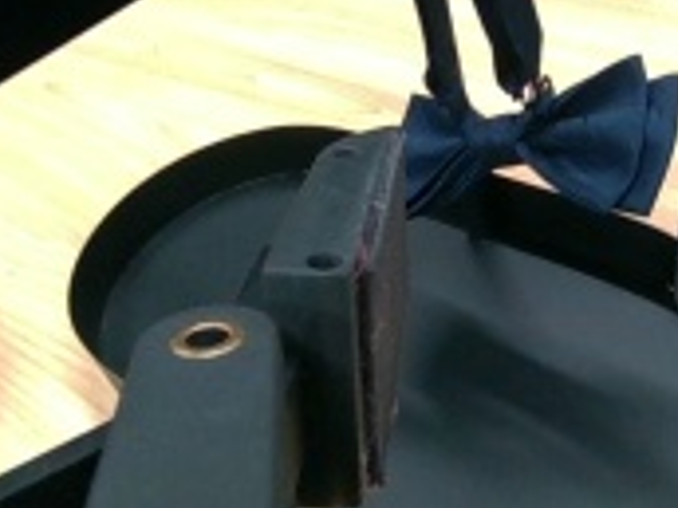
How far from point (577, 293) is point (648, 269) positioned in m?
0.030

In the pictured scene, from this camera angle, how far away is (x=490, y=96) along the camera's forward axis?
456 millimetres

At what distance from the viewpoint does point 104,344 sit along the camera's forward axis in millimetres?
393

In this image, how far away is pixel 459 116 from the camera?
11.81 inches

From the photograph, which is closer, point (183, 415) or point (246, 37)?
point (183, 415)

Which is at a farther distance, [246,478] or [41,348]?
[41,348]

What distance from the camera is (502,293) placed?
0.350 m

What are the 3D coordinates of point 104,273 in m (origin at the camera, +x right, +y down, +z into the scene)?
(-0.104, 0.008, 0.412)

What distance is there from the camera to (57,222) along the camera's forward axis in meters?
0.473

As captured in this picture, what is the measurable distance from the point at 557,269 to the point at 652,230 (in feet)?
0.161

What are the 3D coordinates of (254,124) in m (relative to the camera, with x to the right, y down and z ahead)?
(-0.046, -0.075, 0.495)

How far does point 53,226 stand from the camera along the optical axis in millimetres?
470

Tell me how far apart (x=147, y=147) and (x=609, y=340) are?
0.971 ft

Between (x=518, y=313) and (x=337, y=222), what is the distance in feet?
0.876

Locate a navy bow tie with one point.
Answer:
(545, 131)

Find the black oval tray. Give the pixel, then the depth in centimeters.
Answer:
[569,482], 28.4 centimeters

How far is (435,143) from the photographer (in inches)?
11.52

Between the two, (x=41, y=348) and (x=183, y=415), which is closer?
(x=183, y=415)

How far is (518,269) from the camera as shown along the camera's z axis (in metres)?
0.356
